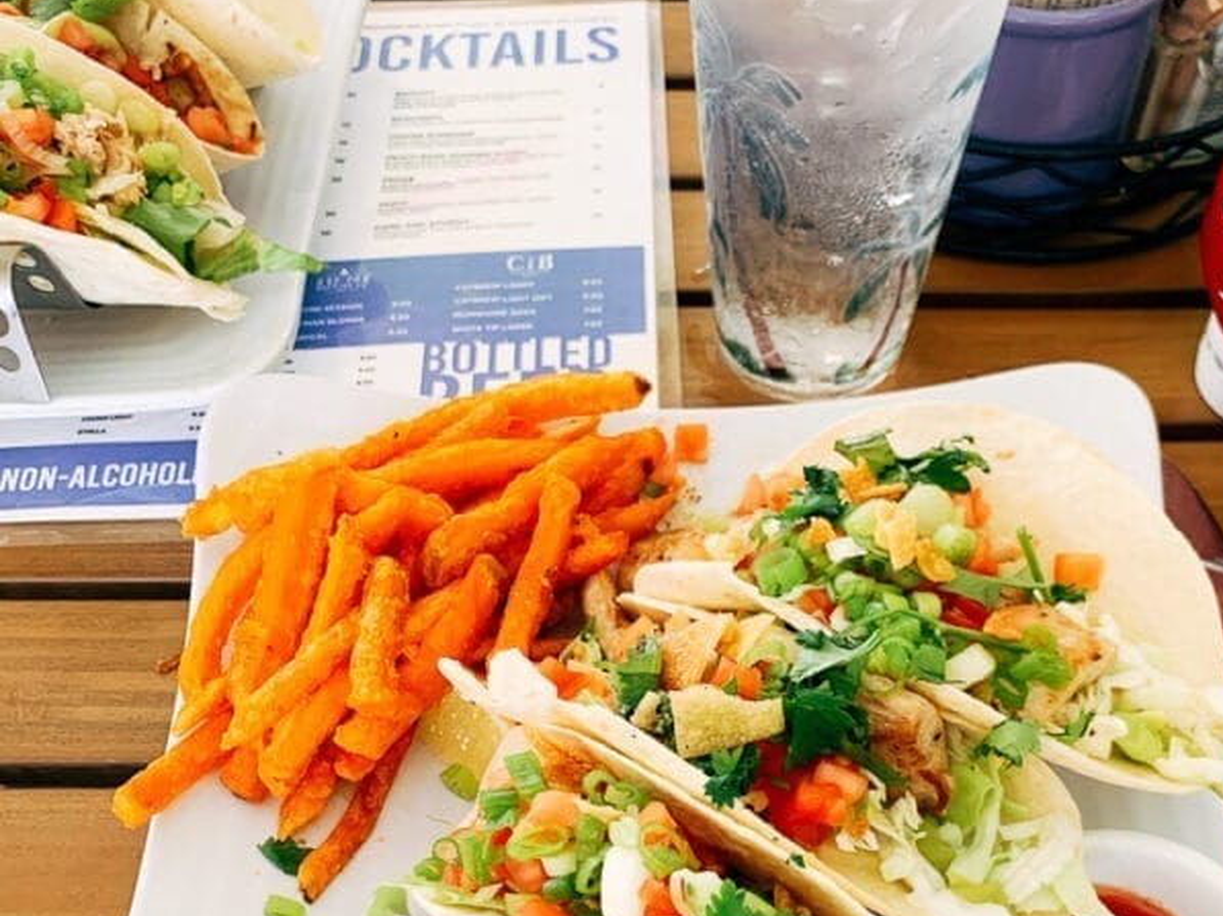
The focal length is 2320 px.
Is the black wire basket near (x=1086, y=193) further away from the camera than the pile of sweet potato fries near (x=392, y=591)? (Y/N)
Y
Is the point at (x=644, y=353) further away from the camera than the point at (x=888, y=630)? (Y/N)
Y
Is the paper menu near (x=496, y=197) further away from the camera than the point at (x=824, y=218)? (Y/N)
Y
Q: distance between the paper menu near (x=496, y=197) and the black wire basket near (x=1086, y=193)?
around 7.2 inches
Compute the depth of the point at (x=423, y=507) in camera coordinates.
around 23.2 inches
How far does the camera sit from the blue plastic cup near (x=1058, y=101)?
around 26.0 inches
